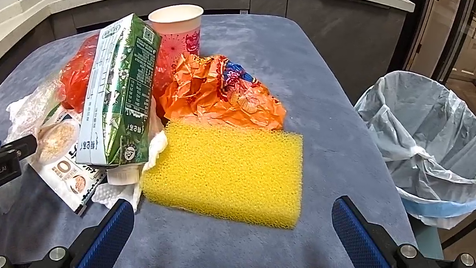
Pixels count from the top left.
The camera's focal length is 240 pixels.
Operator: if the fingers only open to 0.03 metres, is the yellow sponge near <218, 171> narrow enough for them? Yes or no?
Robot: no
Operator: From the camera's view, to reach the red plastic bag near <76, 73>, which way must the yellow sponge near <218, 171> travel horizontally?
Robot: left
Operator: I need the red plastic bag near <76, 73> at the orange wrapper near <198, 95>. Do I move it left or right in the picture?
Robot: right
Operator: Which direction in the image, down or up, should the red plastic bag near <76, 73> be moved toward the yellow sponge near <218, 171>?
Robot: down
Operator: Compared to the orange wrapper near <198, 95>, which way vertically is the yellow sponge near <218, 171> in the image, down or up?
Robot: down
